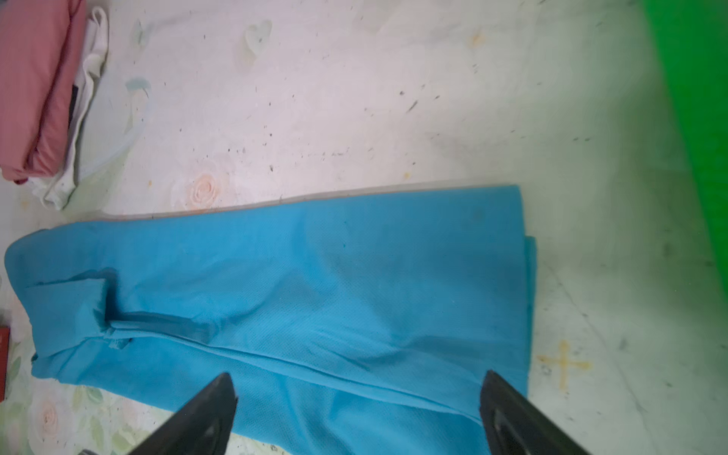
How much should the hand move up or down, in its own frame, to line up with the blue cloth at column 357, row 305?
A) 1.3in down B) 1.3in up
A) 1.3in down
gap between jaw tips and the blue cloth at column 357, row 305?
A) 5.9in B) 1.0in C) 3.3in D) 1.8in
C) 3.3in
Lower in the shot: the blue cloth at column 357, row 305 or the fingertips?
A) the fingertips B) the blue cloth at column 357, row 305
A) the fingertips
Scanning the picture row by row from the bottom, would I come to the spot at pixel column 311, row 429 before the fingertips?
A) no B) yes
B) yes
